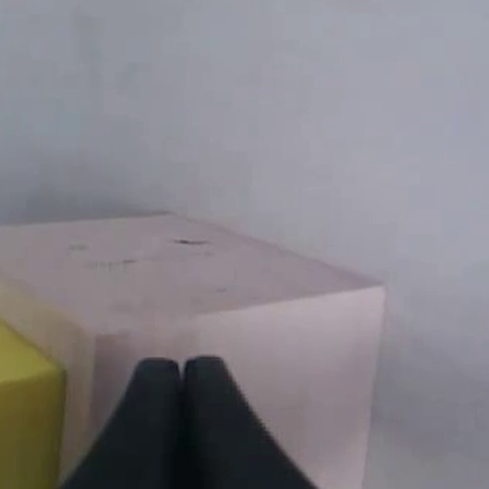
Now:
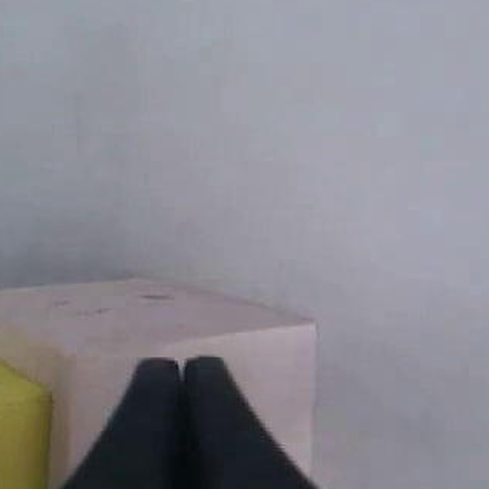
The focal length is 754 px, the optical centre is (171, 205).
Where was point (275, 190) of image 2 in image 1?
[329, 129]
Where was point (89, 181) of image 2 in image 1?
[106, 122]
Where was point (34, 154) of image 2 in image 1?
[44, 92]
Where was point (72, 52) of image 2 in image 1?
out of view
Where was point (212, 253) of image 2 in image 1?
[249, 203]
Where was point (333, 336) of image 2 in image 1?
[398, 302]
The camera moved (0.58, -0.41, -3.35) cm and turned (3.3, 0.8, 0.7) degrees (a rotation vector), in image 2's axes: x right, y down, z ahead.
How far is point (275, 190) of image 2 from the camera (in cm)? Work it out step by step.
Same point in image 1: (329, 129)
Lens distortion: small
Corrected for the turn = (329, 129) rotated by (-3.3, -0.8, -0.7) degrees = (317, 171)
Parallax in x = 317 − 275 = 42 px
Pixels from centre = 317 − 171 = 146 px
Depth = (focal length × move right − pixels from centre × move ahead) ÷ parallax = (754 × 0.58 − 146 × (-3.35)) ÷ 42 = (437.32 − (-489.1)) ÷ 42 = 926.42 ÷ 42 = 22.1 cm
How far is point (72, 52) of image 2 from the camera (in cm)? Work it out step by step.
Same point in image 1: out of view, so can't triangulate
Estimated depth ≈ 30.7 cm
